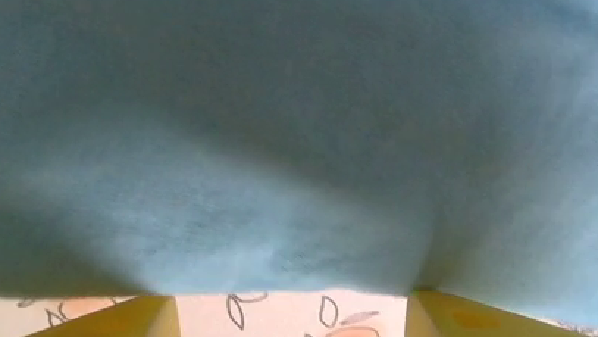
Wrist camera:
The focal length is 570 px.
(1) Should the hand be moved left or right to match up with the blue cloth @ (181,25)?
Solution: Left
